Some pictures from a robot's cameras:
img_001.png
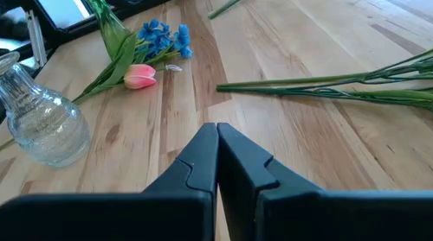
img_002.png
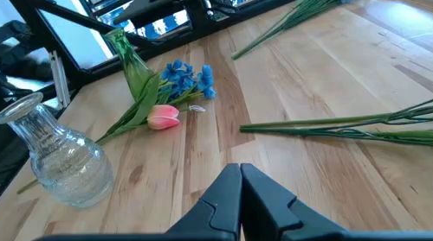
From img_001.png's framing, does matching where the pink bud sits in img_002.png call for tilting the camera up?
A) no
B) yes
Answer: B
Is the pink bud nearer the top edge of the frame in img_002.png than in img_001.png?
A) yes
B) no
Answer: B
